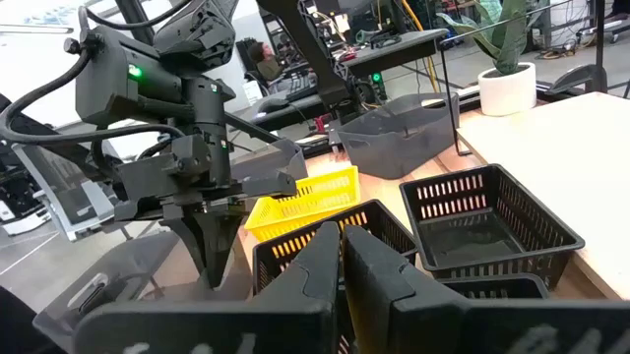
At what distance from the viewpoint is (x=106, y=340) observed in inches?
1.33

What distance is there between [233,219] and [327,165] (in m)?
0.38

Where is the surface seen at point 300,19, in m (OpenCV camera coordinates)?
(-0.022, -0.279, 0.554)

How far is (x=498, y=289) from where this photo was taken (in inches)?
9.48

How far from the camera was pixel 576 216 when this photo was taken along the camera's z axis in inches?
11.00

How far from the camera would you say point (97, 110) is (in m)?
0.25

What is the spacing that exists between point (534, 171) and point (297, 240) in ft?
0.93

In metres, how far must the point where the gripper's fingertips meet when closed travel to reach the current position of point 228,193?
0.21

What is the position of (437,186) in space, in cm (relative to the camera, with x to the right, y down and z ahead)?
(15.1, 1.0, 38.8)

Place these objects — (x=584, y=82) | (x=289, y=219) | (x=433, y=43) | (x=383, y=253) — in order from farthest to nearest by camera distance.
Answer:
1. (x=433, y=43)
2. (x=584, y=82)
3. (x=289, y=219)
4. (x=383, y=253)

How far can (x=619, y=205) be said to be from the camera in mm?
277

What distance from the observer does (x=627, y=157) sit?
33.3cm

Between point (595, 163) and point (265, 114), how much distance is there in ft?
2.92

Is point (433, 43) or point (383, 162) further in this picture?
point (433, 43)

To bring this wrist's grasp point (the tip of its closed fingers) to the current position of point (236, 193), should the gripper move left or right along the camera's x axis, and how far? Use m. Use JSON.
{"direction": "left", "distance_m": 0.081}

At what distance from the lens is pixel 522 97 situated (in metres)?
0.58

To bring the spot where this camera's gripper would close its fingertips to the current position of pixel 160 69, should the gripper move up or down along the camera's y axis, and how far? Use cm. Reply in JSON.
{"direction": "up", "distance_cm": 11.7}

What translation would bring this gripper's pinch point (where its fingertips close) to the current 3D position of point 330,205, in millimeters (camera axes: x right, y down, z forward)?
(15, 23, 387)

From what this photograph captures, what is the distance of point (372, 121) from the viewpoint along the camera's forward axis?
0.69 m

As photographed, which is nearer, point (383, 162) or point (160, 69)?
point (160, 69)

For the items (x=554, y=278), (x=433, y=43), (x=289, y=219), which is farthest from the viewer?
(x=433, y=43)

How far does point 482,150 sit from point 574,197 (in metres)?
0.15

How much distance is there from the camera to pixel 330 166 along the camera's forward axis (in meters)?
0.68

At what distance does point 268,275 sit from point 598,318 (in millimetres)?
352

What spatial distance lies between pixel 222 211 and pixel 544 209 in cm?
29.6

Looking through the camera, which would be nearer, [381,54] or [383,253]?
[383,253]

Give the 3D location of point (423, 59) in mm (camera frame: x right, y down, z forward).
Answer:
(372, -402, 1069)
